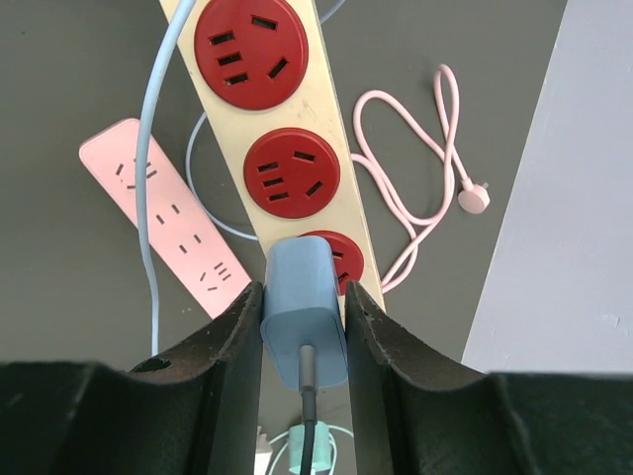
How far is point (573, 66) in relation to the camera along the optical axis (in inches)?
20.62

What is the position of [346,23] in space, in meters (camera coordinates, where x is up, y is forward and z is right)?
(0.194, 0.343, 0.027)

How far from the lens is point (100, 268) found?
28.1 cm

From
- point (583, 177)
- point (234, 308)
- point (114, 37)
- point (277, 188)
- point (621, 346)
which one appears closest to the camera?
point (234, 308)

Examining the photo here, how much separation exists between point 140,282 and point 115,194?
8.1 cm

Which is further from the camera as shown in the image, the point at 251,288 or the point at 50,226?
the point at 50,226

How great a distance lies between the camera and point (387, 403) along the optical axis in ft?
0.219

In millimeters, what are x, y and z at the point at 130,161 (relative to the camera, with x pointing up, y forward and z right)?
(51, 249, -121)

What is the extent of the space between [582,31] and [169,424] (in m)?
0.675

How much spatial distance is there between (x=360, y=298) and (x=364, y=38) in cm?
31.4

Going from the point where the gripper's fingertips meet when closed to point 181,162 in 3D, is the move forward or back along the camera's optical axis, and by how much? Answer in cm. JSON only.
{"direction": "forward", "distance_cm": 14.6}

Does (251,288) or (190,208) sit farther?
(190,208)

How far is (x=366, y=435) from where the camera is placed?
0.092m

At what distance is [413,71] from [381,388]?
1.309 feet

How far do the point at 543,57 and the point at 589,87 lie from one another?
0.075 metres

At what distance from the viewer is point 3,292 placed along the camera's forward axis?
0.825ft

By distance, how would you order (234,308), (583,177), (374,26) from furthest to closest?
(583,177)
(374,26)
(234,308)

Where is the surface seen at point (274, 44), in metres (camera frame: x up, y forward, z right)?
(0.063, 0.123, -0.013)

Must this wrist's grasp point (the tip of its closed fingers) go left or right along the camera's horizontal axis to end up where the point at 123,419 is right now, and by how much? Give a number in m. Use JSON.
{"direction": "left", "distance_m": 0.018}

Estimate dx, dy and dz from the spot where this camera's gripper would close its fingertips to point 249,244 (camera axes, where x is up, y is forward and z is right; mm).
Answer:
(17, 198, -56)

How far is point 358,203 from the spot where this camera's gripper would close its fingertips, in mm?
43

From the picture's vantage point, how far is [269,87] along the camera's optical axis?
130 millimetres

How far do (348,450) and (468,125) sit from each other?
44.7cm

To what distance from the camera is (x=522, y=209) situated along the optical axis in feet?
1.861

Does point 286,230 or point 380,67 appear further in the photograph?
point 380,67

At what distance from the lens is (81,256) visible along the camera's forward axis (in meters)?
0.272

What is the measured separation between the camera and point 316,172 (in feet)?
0.483
